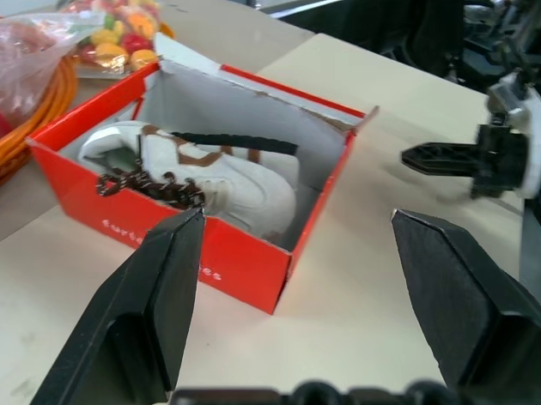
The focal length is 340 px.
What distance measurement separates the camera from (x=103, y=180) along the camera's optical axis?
208 mm

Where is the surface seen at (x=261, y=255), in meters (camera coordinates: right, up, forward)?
(-0.005, -0.031, 0.196)

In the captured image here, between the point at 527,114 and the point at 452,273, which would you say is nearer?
the point at 452,273

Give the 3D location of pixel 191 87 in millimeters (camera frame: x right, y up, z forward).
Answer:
(-69, 102, 299)

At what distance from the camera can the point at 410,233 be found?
9.4cm

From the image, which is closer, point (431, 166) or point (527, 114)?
point (527, 114)

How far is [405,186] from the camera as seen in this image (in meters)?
0.329

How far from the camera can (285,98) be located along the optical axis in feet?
0.896

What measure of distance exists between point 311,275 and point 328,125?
11.8 centimetres

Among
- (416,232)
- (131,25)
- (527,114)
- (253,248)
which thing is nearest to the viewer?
(416,232)

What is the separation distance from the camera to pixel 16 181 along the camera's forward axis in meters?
0.287

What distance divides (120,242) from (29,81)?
0.158 meters

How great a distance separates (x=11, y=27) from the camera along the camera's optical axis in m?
0.290

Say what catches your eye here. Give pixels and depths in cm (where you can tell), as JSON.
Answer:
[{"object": "box", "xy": [212, 256]}, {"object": "shoes", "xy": [233, 181], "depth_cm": 22.4}]

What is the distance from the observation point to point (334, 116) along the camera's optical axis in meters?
0.267

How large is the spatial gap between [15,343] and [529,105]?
38.5 cm

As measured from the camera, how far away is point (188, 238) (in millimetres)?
87

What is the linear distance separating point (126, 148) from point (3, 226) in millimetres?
126
